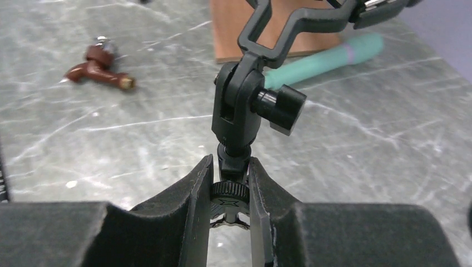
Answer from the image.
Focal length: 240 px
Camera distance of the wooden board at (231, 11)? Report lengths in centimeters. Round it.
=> Approx. 44 cm
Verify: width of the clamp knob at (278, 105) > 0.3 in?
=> Yes
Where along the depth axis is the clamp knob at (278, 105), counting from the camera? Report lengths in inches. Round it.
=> Approx. 4 in
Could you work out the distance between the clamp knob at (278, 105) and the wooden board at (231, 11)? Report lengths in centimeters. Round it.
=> Approx. 41 cm
